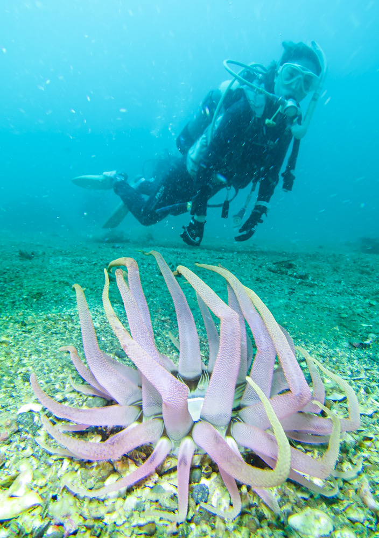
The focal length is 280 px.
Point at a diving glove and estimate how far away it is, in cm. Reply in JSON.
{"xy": [250, 226], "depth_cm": 119.9}
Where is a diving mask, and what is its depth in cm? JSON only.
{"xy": [299, 75], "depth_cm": 112.2}
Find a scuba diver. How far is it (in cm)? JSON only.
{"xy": [227, 147], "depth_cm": 109.4}
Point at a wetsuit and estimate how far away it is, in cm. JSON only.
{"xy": [222, 157], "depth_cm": 111.9}
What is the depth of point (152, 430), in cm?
33.3
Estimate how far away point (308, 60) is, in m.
1.212
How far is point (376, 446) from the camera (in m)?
0.355
